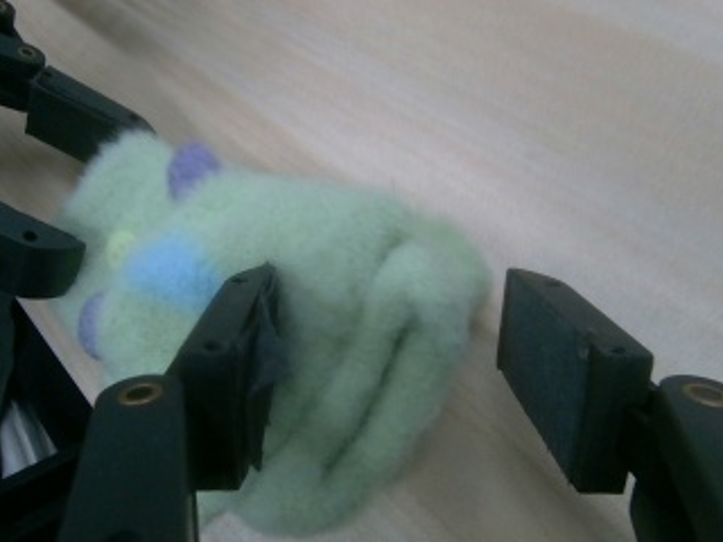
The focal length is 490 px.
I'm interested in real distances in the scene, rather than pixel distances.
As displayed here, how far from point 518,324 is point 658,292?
0.168ft

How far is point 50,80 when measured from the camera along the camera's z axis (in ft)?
0.487

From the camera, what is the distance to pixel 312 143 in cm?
16.3

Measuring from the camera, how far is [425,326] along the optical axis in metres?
0.097

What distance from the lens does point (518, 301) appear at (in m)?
0.093

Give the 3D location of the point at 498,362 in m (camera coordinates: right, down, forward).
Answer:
(0.030, 0.021, 0.111)

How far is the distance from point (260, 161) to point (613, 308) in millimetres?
116

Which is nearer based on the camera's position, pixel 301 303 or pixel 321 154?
pixel 301 303

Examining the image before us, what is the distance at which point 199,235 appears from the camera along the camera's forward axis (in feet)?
0.320

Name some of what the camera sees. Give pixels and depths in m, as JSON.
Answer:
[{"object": "cloth", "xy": [319, 306], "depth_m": 0.096}]

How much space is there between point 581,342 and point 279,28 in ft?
0.538

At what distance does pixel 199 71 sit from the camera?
0.189 meters

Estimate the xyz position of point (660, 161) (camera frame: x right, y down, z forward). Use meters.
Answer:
(0.078, -0.029, 0.130)

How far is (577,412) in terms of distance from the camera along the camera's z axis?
0.073 metres

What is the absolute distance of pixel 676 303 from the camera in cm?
11.9

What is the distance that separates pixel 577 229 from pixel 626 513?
0.221ft
